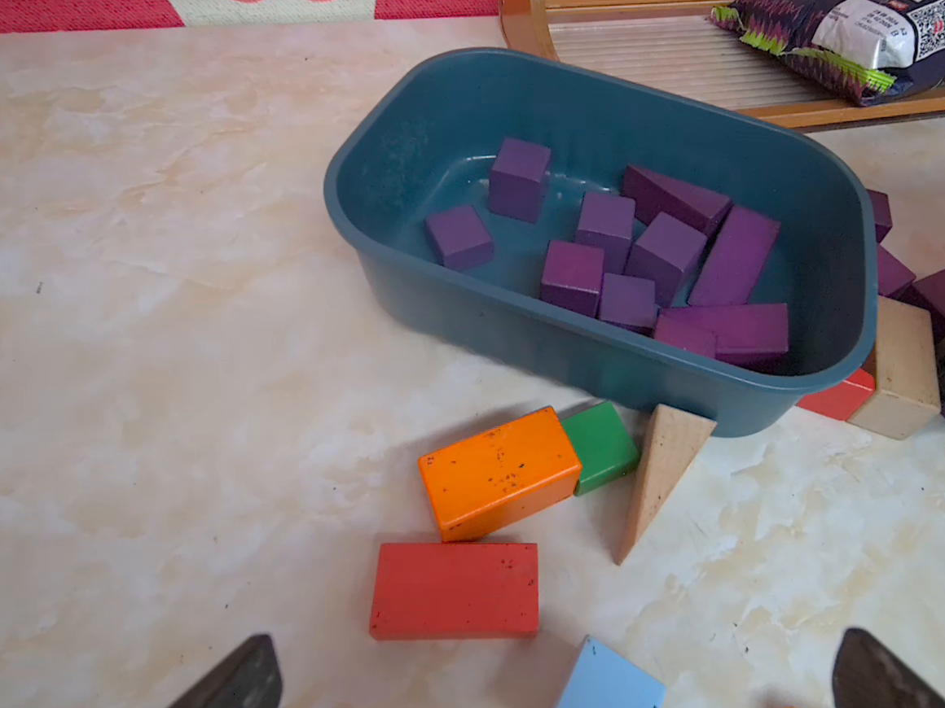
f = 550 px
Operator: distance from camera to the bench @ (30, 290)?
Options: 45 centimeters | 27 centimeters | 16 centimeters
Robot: 27 centimeters
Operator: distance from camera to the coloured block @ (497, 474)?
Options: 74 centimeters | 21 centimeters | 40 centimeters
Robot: 21 centimeters
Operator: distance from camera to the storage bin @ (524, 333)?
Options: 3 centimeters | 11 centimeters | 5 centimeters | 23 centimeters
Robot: 23 centimeters
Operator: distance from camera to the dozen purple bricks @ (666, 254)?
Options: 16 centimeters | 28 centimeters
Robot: 28 centimeters
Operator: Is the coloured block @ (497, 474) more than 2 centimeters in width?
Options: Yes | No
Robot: Yes
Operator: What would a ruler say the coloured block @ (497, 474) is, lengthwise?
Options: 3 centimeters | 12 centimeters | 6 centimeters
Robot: 6 centimeters
